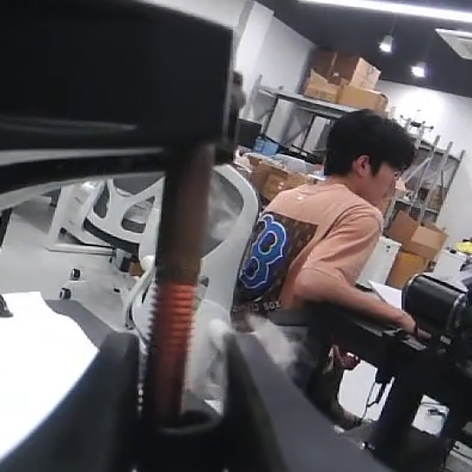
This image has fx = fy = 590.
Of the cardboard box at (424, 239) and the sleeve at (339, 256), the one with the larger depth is the cardboard box.
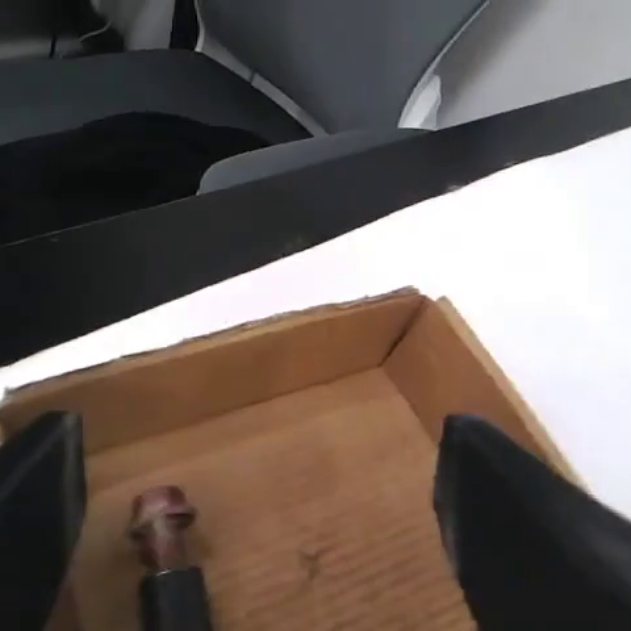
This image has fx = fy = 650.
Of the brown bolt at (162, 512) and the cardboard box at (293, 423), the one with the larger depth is the cardboard box.
